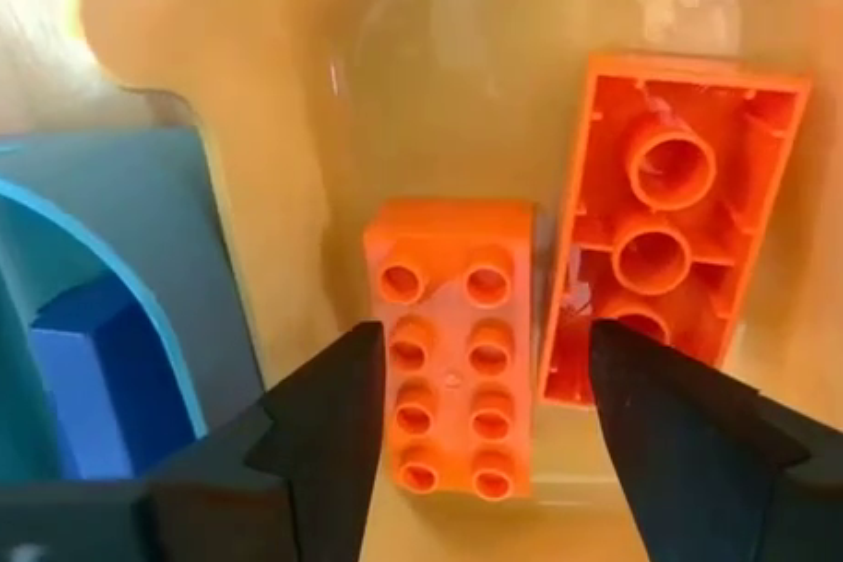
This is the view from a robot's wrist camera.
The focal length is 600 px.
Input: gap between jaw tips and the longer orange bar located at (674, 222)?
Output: ~1.5 inches
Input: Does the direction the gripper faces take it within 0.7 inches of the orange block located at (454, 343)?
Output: yes
